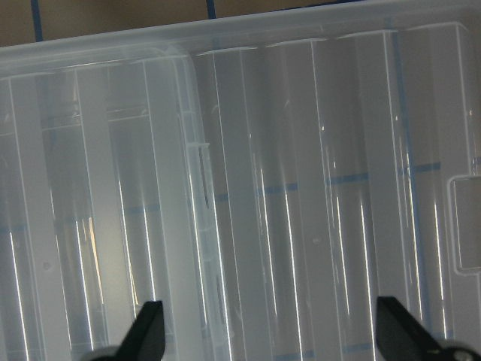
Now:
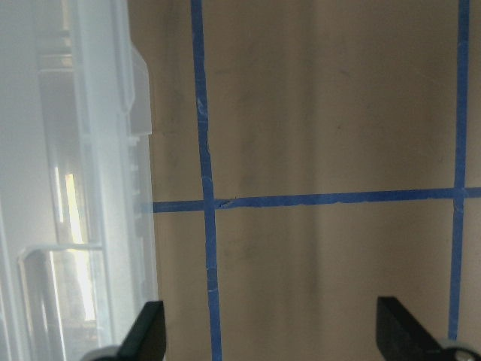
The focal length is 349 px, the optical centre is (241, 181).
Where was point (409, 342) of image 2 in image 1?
on the gripper
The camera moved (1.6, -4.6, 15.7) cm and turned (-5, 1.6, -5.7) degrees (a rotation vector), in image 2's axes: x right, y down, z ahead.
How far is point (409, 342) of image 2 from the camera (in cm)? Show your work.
In image 1: it moves with the camera, so can't triangulate
Depth by eye ≈ 11.5 cm
